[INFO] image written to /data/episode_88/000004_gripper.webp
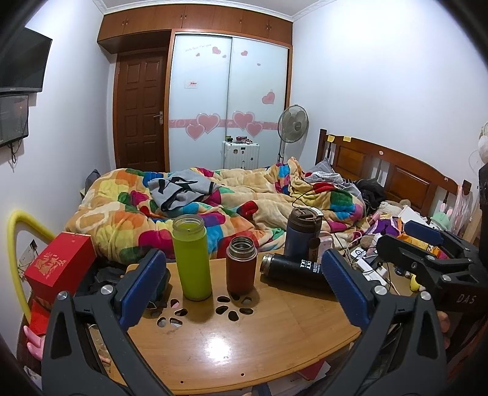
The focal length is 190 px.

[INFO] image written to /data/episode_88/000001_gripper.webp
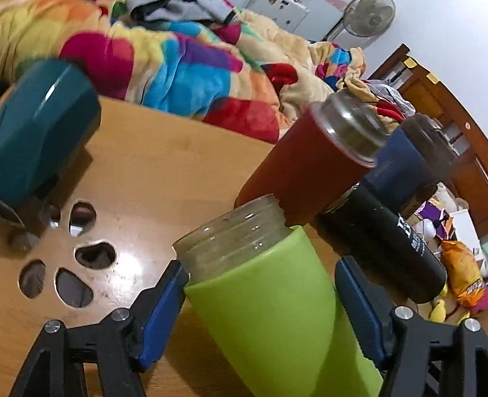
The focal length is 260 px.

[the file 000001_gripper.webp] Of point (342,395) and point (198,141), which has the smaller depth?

Between point (342,395) and point (198,141), the one that comes first in depth is point (342,395).

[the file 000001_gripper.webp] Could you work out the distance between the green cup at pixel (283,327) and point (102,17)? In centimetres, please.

The straight-line distance between the green cup at pixel (283,327) and point (102,17) is 51 cm.

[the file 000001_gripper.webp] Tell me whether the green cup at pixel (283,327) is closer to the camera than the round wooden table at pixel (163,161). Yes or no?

yes

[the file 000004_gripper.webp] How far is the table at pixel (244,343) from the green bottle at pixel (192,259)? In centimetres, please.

The distance separating the table at pixel (244,343) and the green bottle at pixel (192,259) is roughly 18 cm.

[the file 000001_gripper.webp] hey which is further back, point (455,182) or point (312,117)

Ranking point (455,182) and point (312,117) by depth, the farther comes out as point (455,182).

